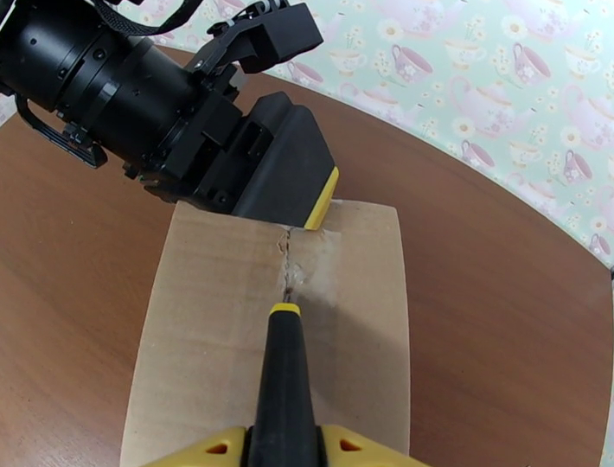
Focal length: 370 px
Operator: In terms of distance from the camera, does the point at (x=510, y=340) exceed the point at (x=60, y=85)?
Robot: yes
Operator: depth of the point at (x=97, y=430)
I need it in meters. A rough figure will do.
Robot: The image puts the point at (x=97, y=430) at a depth of 0.24 m.
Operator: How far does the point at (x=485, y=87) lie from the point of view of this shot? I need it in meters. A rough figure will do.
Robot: The z-distance from the camera to the point at (x=485, y=87) is 0.46 m.
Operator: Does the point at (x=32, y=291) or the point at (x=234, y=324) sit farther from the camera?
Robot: Between the point at (x=32, y=291) and the point at (x=234, y=324), the object deeper in the scene is the point at (x=32, y=291).
